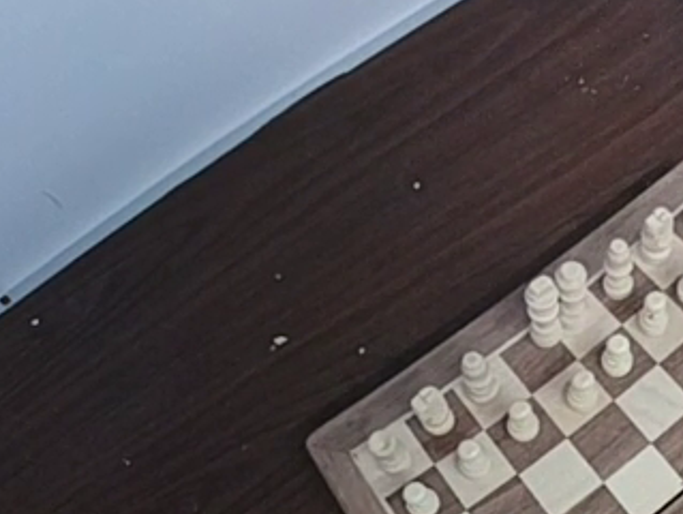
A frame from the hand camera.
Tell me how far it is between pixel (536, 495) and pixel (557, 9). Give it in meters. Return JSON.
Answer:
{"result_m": 0.382}
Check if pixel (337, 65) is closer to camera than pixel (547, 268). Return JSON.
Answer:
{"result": false}
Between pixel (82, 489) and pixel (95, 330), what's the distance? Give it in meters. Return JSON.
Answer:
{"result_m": 0.122}
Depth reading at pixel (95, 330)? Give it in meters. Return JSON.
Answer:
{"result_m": 0.508}
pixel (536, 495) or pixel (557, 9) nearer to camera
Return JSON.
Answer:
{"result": "pixel (536, 495)"}
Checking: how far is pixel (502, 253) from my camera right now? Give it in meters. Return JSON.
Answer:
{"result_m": 0.438}
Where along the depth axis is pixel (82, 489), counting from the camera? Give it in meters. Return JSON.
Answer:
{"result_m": 0.438}
